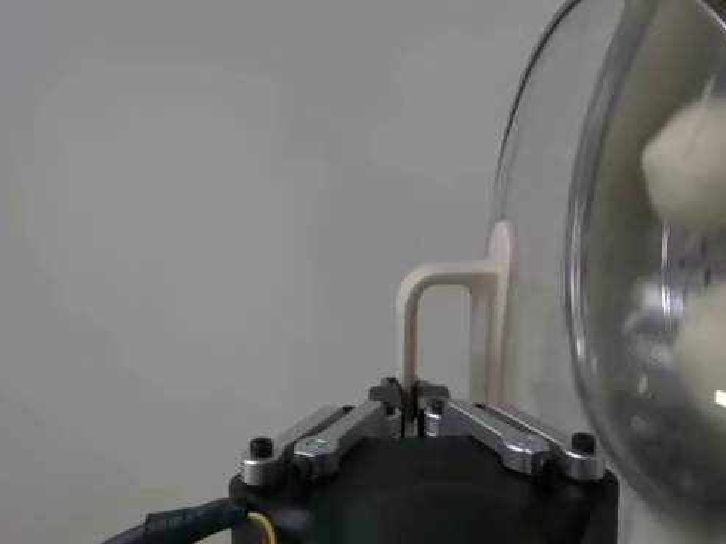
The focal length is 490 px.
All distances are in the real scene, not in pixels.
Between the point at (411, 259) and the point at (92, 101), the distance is 15.7 inches.
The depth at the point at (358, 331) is 22.6 inches.
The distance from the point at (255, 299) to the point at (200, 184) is 5.7 inches.
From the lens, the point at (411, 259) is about 21.8 inches away.
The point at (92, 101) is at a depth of 21.7 inches.
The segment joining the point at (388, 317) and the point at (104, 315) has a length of 13.4 inches.
